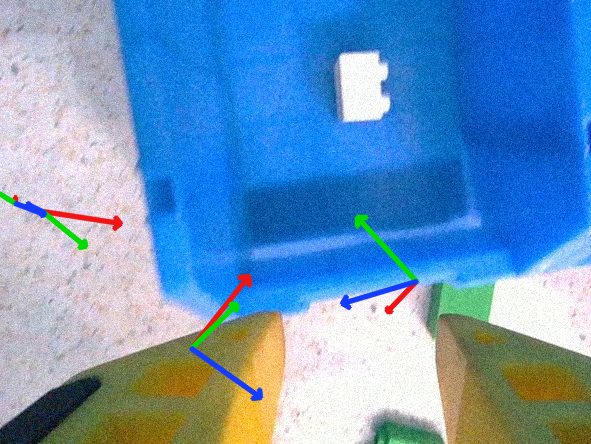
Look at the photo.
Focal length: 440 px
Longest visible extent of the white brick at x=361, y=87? around 1.3 in
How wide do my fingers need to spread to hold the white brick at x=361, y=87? around 0.9 in
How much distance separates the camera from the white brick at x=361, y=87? around 8.3 in
